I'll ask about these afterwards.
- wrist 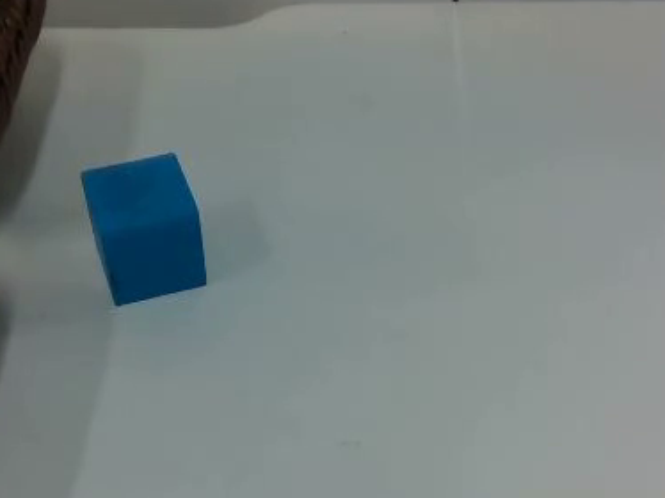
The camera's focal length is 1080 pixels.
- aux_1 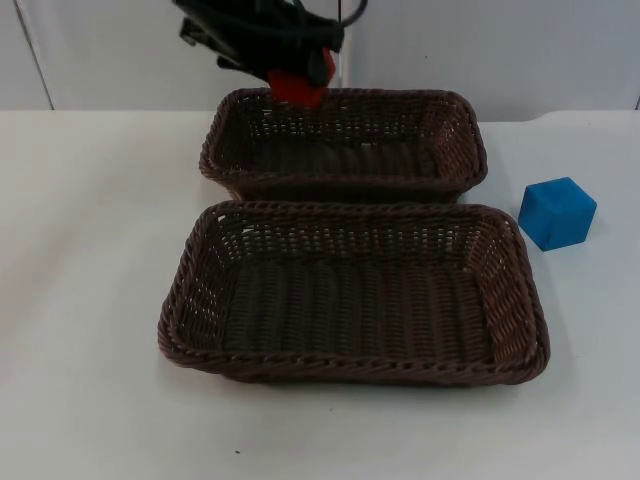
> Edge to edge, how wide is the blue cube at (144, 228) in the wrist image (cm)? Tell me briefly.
Something like 5.0 centimeters.
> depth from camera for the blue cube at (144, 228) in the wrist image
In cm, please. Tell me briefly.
The blue cube at (144, 228) in the wrist image sits about 51.4 centimeters away.
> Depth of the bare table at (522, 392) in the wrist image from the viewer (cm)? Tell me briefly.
50.3 centimeters.
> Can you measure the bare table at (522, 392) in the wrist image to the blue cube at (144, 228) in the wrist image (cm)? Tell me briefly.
Roughly 19.3 centimeters.
